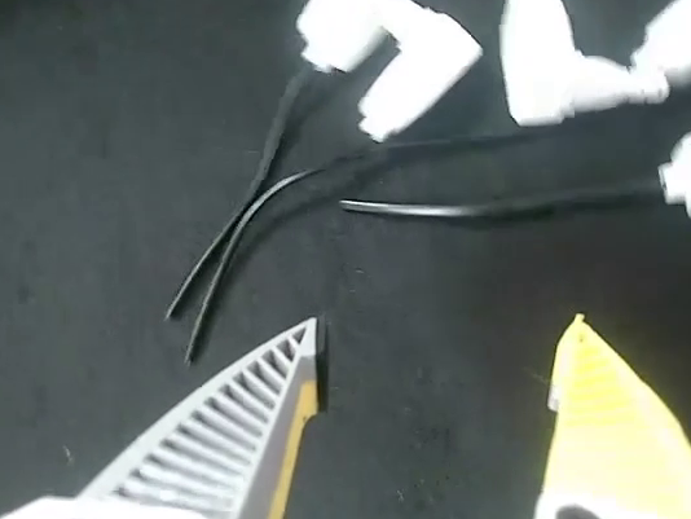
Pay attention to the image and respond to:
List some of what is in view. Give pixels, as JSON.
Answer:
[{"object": "thin black wire", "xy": [471, 211]}]

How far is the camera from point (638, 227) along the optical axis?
0.232m

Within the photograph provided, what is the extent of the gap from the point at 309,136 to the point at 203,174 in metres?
0.053

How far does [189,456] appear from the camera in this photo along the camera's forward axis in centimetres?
8.8

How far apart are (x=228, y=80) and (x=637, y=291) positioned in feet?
0.667

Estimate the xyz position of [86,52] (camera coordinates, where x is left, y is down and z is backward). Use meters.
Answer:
(0.134, -0.107, -0.302)

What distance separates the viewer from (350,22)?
0.837 ft

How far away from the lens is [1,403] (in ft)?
0.876

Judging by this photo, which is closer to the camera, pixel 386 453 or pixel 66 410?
pixel 386 453

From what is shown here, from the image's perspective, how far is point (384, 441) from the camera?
23.2 cm

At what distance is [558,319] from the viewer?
230 mm

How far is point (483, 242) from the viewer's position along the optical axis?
0.242 meters

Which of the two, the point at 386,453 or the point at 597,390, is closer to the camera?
the point at 597,390

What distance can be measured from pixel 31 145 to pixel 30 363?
0.107 metres

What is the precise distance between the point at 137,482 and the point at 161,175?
21.4 cm

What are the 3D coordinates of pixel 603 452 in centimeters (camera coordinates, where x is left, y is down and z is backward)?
(-3.8, 2.8, -8.7)

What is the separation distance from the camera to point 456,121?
0.256 meters

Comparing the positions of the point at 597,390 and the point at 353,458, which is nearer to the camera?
the point at 597,390
